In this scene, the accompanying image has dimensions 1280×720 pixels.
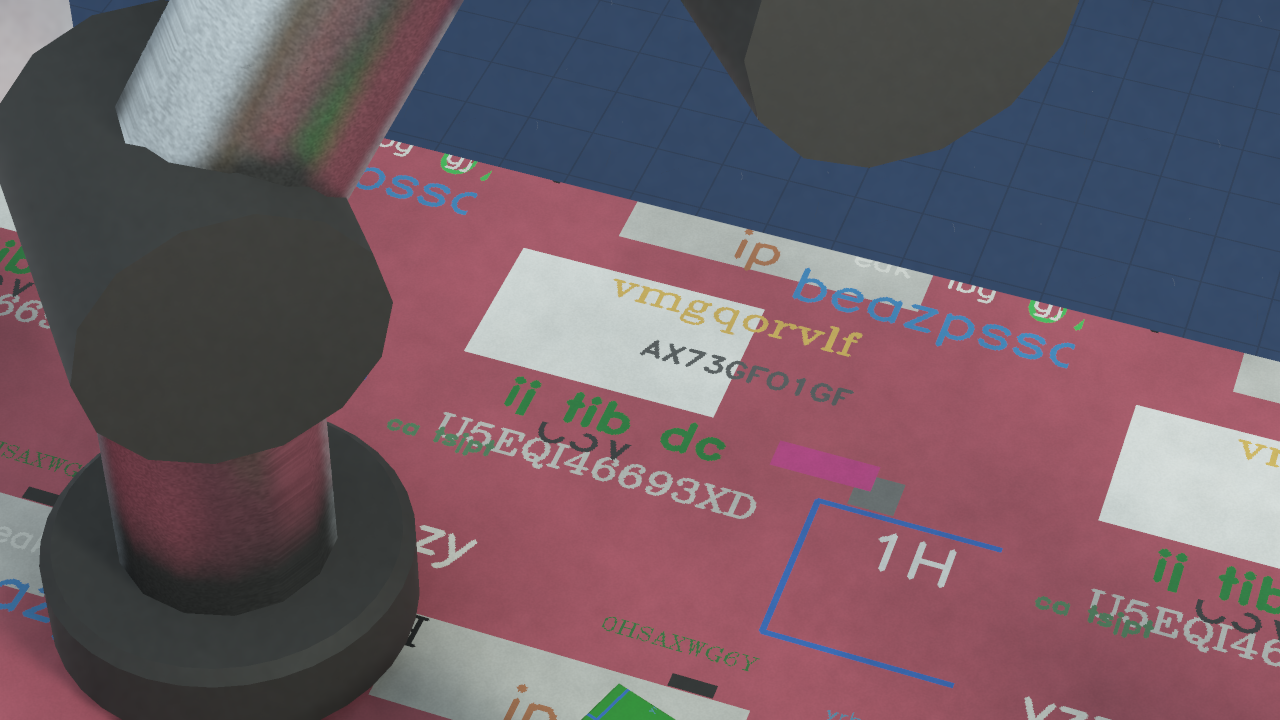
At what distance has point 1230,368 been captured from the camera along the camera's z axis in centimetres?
100.7

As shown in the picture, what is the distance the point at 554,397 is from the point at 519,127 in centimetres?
107.8

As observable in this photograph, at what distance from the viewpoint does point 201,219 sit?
74.4 cm

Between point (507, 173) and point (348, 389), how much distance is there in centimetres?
28.7

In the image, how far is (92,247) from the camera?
2.474 ft

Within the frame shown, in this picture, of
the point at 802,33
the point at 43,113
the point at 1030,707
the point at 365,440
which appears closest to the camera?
the point at 802,33

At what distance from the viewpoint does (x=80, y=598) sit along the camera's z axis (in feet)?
2.877

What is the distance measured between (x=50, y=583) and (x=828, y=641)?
0.816 ft

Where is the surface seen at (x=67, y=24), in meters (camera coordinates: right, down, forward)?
(-0.228, -0.133, 1.120)

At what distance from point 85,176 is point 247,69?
2.36 inches

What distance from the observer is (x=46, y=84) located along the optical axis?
79.6cm

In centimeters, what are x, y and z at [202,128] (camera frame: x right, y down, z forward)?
(-11.7, -6.2, 75.3)

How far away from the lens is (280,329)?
77.7 cm

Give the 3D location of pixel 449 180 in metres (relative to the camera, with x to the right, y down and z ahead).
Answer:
(-0.073, -0.068, 1.073)

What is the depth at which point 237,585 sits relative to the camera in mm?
864

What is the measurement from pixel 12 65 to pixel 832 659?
1.342 feet

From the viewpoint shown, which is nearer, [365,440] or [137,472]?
[137,472]

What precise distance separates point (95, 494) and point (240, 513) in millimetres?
86

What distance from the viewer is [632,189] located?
2006 mm

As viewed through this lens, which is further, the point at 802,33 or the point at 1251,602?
the point at 1251,602

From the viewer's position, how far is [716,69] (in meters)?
2.104

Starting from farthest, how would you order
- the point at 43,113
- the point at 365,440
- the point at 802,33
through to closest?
the point at 365,440 → the point at 43,113 → the point at 802,33

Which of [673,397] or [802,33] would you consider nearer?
[802,33]
